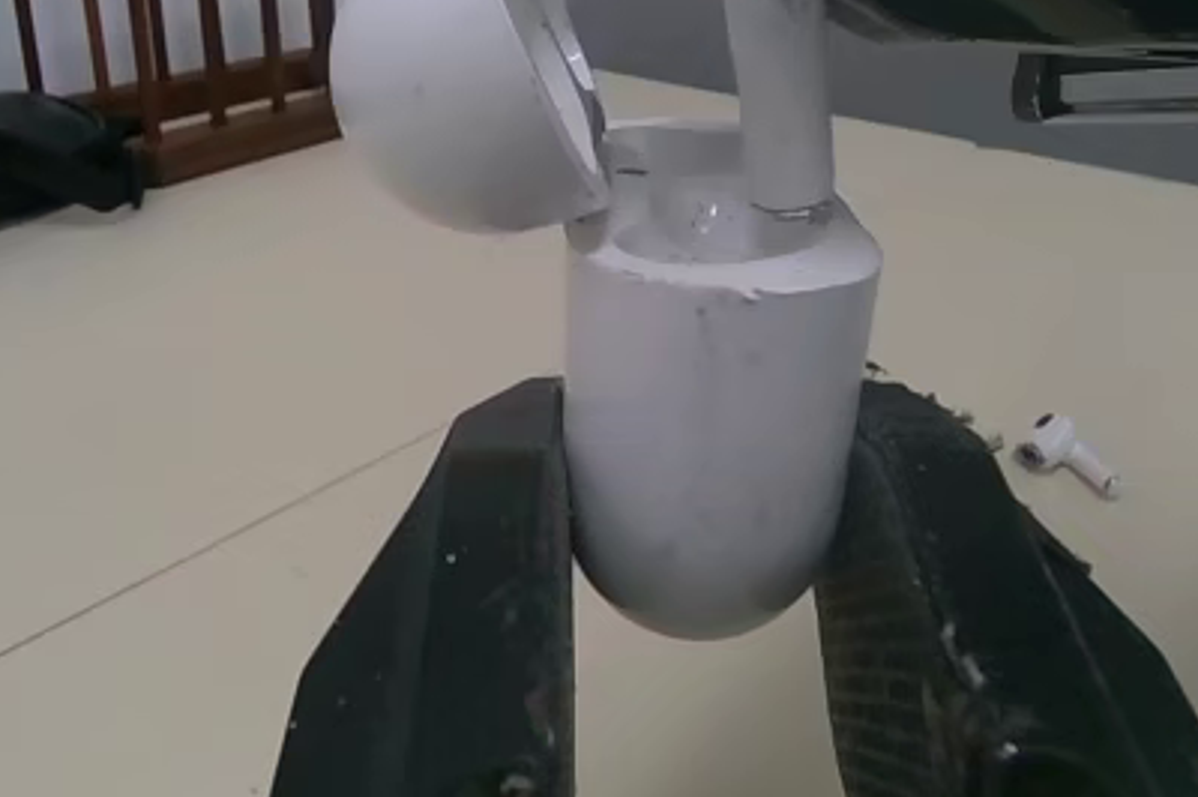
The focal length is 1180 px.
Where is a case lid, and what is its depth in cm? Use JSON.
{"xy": [459, 64], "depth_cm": 6.9}
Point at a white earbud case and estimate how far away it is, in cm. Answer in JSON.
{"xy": [720, 399], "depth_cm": 7.3}
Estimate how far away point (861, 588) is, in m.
0.075
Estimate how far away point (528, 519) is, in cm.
7.2
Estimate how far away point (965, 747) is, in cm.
6.0
